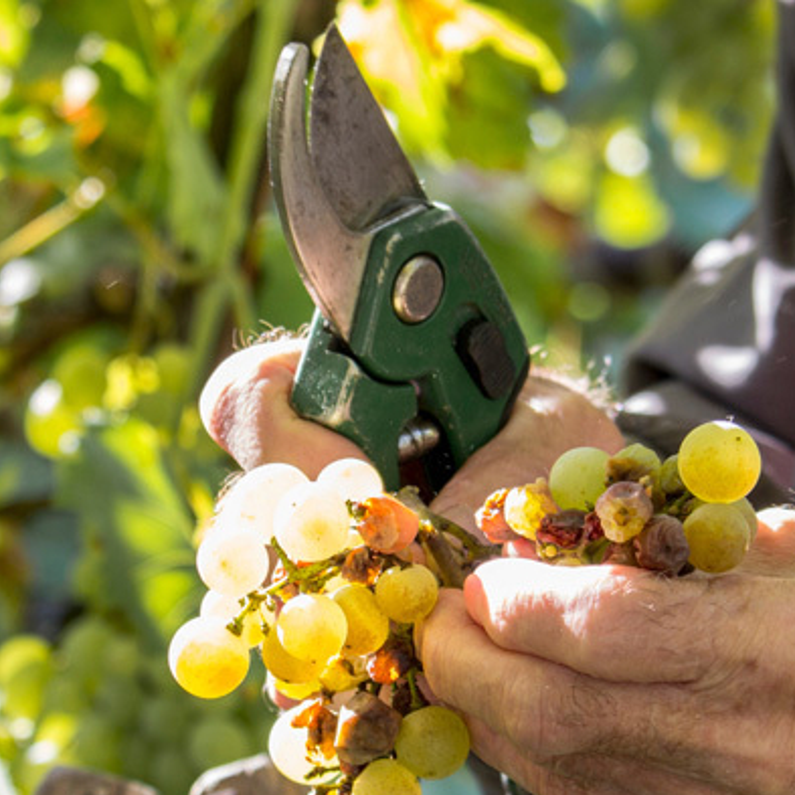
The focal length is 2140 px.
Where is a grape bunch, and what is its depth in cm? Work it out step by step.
Location: (391, 575)
Edges: (193, 692), (755, 450)
Size in the image = √((755 − 193)² + (692 − 450)²) = 612 px
Real size ≈ 10.0 cm
Depth = focal length × real size / size in the image = 2140 × 10.0 / 612 = 35.0 cm
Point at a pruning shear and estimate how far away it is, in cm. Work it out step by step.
Location: (383, 282)
Edges: (298, 43), (452, 472)
Size in the image = √((452 − 298)² + (472 − 43)²) = 456 px
Real size ≈ 8.3 cm
Depth = focal length × real size / size in the image = 2140 × 8.3 / 456 = 39.0 cm
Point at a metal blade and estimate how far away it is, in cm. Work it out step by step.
Location: (334, 172)
Edges: (326, 31), (346, 338)
Size in the image = √((346 − 326)² + (338 − 31)²) = 308 px
Real size ≈ 5.5 cm
Depth = focal length × real size / size in the image = 2140 × 5.5 / 308 = 38.2 cm
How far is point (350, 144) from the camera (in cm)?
38.3
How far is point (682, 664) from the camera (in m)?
0.340
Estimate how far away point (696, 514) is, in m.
0.337
